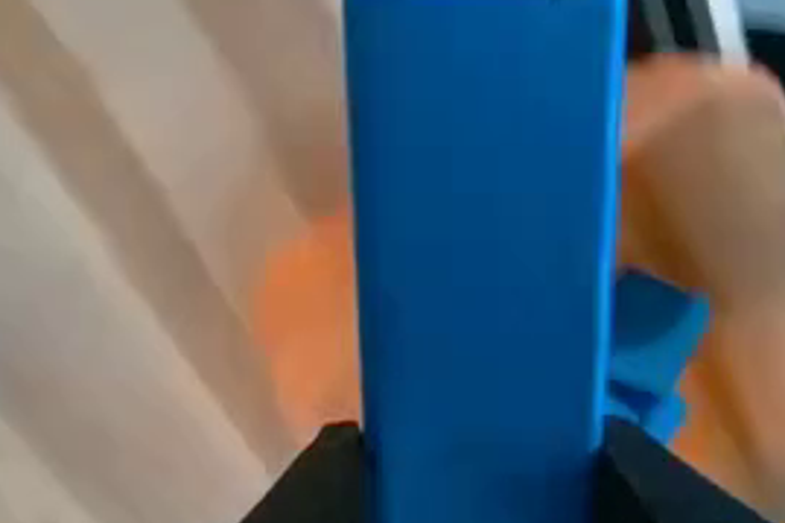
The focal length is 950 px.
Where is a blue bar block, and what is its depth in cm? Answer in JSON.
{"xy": [485, 51], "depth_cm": 7.7}
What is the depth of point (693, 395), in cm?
32.3
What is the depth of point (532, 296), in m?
0.085
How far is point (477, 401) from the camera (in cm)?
8.8
